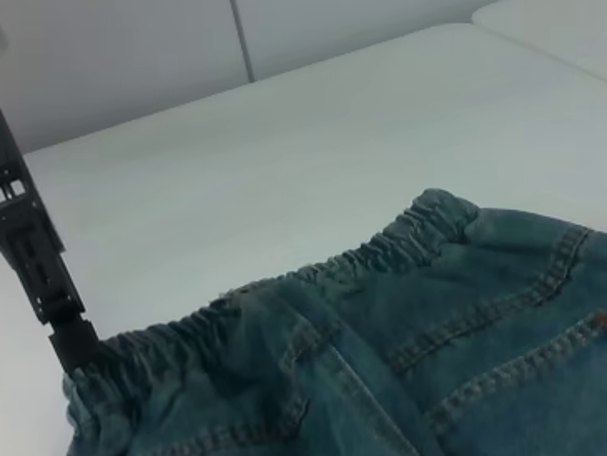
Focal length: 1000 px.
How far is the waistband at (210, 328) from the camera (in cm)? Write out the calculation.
True span: about 22.6 cm
Endpoints: (69, 398), (469, 203)
Span in the image = sqrt((469 - 69)^2 + (398 - 203)^2) = 445 px
Distance from the camera = focal length * true span / span in the image = 1000 * 22.6 / 445 = 50.8 cm
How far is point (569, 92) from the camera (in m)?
0.708
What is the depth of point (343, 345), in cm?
45.4
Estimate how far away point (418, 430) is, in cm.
40.5
